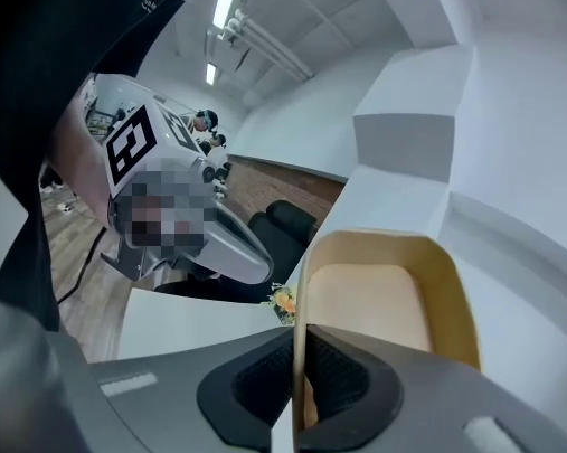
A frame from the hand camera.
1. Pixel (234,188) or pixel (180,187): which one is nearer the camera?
pixel (180,187)
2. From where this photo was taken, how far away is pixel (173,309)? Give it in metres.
0.397 m
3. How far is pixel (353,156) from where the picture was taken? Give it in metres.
0.787 m
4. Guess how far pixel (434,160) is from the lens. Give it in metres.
0.375 m
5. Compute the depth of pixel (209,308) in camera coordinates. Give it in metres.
0.467 m
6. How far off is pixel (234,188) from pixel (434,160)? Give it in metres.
3.028 m
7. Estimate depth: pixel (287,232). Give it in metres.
0.988 m
